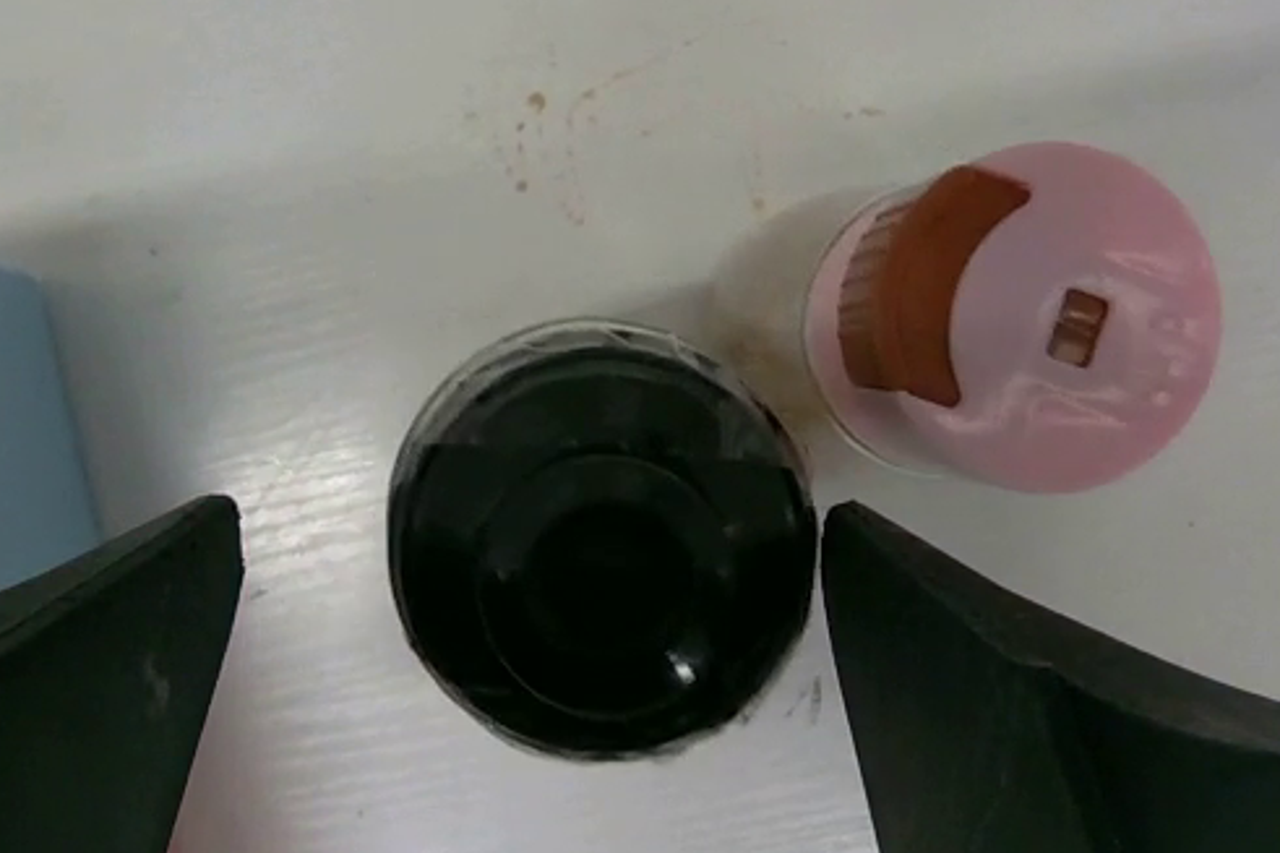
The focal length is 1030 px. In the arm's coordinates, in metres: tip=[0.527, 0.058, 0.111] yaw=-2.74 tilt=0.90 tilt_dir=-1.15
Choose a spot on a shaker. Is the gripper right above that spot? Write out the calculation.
Shaker: at (1012, 311)
Spot straight below the gripper: (525, 525)
Offset right in the picture ≈ 0.064 m
Offset up in the picture ≈ 0.030 m
Picture right, in the arm's axes = (cos(yaw), sin(yaw)) = (cos(-2.74), sin(-2.74)) = (-0.920, -0.391)
Picture up, in the arm's axes = (-sin(yaw), cos(yaw)) = (0.391, -0.920)
Move = offset right × picture right + offset up × picture up = 0.064 × (-0.920, -0.391) + 0.030 × (0.391, -0.920) = (-0.047, -0.053) m
Goal = tip + move = (0.527, 0.058) + (-0.047, -0.053) = (0.480, 0.005) m
Length of the move = √((-0.047)² + (-0.053)²) = 0.071 m
Lined up (within 0.02 m)? 0.071 ≥ 0.02, so no
